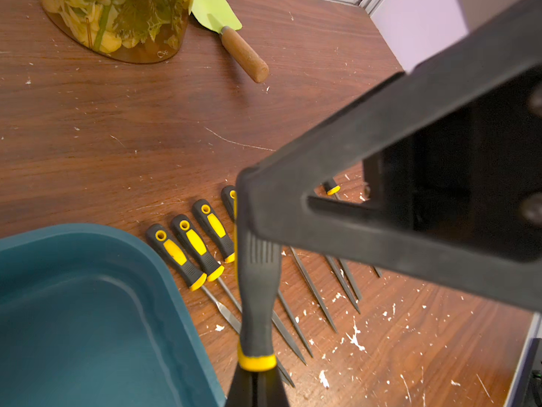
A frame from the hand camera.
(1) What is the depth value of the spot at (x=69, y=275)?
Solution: The picture puts the spot at (x=69, y=275) at a depth of 16 centimeters.
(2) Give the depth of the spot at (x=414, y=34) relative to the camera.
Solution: The picture puts the spot at (x=414, y=34) at a depth of 68 centimeters.
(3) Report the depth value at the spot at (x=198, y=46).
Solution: The spot at (x=198, y=46) sits 33 centimeters from the camera.
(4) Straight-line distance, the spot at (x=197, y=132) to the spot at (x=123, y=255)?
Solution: Going straight from the spot at (x=197, y=132) to the spot at (x=123, y=255) covers 16 centimeters.
